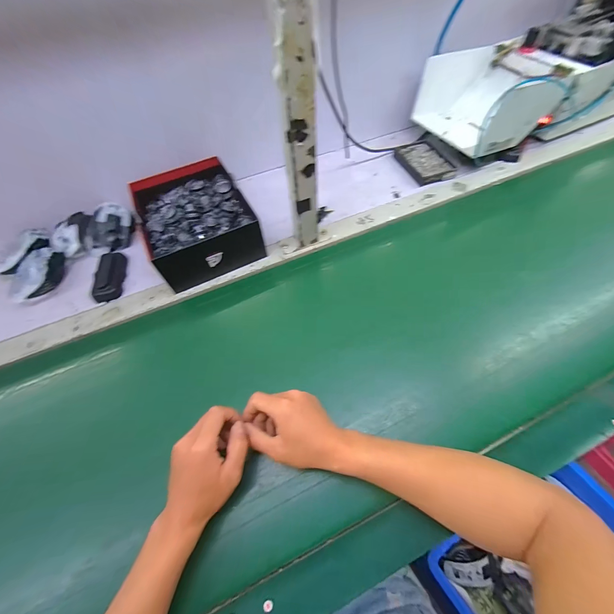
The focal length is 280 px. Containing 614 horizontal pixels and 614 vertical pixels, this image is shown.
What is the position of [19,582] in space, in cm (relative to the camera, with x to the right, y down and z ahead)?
(-56.3, 54.0, 54.5)

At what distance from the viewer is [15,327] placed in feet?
2.189

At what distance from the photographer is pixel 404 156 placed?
67.5 cm

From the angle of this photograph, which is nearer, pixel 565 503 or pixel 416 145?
pixel 565 503

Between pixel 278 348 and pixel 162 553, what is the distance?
42.2 cm

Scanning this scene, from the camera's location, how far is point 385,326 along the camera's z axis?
24.94 inches

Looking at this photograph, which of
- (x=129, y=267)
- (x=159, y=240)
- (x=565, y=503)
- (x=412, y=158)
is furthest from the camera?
(x=412, y=158)

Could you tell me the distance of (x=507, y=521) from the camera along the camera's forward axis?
255 millimetres

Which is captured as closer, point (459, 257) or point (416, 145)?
point (459, 257)

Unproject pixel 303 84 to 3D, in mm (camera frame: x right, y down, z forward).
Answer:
(-4, -261, 326)

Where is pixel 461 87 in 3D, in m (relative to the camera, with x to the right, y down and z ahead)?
(0.385, -0.546, 0.690)

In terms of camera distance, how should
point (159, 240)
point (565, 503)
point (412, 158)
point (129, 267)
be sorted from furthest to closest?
1. point (412, 158)
2. point (129, 267)
3. point (159, 240)
4. point (565, 503)

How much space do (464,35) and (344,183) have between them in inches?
21.86

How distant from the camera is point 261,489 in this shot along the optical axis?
338mm

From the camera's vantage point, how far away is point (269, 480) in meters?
0.342

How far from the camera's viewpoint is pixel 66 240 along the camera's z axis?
53.9cm

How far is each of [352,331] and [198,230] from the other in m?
0.384

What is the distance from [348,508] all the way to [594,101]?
95.9 centimetres

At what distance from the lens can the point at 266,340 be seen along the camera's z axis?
0.646 meters

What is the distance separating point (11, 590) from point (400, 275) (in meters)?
0.985

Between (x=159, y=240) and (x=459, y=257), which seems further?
(x=459, y=257)

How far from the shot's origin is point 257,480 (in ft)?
1.135

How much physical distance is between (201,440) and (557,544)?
1.068 feet
